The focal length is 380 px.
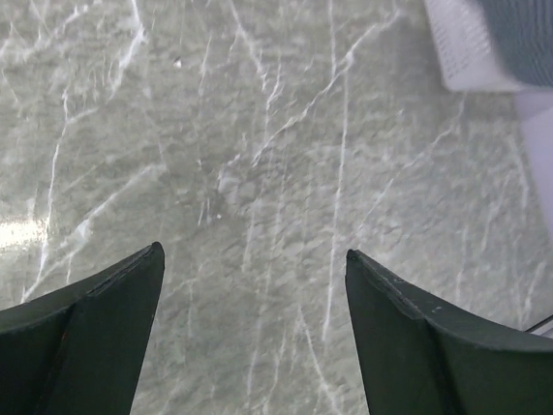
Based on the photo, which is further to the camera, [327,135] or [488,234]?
[488,234]

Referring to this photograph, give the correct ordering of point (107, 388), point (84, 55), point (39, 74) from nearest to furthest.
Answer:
point (107, 388)
point (39, 74)
point (84, 55)

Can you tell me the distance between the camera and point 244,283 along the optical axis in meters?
0.373

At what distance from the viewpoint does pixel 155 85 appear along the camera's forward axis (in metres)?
0.361

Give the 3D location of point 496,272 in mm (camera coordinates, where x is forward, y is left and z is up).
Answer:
(572, -331, -98)

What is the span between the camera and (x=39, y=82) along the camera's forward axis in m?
0.313

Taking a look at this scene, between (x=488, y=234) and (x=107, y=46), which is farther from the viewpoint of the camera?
(x=488, y=234)

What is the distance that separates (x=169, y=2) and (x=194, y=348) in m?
0.342

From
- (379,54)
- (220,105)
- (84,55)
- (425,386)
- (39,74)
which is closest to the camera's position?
(425,386)

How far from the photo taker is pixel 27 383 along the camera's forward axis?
6.6 cm

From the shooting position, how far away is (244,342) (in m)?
0.363

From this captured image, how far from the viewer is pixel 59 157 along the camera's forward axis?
31.1 centimetres

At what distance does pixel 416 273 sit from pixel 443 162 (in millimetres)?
174

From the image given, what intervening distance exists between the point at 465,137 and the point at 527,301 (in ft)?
0.907

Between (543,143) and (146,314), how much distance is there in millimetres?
768

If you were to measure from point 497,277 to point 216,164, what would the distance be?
1.513ft

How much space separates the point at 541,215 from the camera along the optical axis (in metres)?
0.661

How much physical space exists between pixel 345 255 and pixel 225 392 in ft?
0.637

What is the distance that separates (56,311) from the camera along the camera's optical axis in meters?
0.080

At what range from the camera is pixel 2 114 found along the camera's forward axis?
296mm

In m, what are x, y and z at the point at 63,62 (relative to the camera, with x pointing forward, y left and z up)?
(0.325, 0.186, 0.127)

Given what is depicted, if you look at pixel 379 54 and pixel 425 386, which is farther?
pixel 379 54

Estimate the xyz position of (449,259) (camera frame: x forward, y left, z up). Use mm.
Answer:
(526, -239, -72)
